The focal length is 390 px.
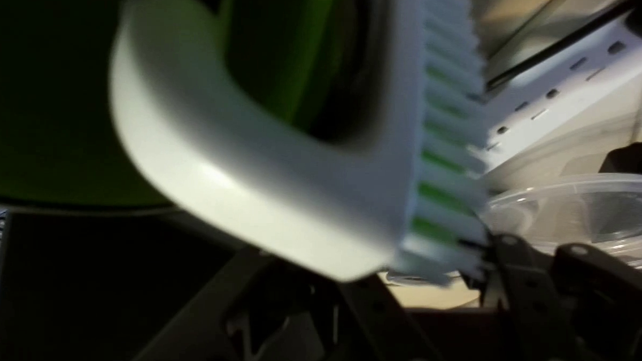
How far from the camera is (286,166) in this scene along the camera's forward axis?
4.8 centimetres

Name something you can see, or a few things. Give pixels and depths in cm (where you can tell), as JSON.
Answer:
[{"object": "white slotted strip", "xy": [558, 85], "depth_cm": 17.5}, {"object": "clear plastic tub", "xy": [580, 214]}]

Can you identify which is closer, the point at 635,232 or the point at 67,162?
the point at 67,162

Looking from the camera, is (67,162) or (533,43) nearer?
(67,162)

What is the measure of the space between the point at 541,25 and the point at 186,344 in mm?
174

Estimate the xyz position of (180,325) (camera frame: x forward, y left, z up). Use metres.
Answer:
(0.088, 0.031, -0.032)

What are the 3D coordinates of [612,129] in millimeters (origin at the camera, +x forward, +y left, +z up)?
(251, -186, 32)

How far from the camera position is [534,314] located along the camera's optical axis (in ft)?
0.28

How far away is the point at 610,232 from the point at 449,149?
33.4 centimetres

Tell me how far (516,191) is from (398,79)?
0.23 meters

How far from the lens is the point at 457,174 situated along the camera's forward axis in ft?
0.22

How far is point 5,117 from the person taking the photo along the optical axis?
0.233 ft

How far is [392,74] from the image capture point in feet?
0.20

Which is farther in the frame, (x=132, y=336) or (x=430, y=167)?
(x=132, y=336)

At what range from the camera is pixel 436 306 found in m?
0.64

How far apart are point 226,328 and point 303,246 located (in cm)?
4.6

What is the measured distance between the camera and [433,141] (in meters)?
0.07

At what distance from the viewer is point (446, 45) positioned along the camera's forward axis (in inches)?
3.03
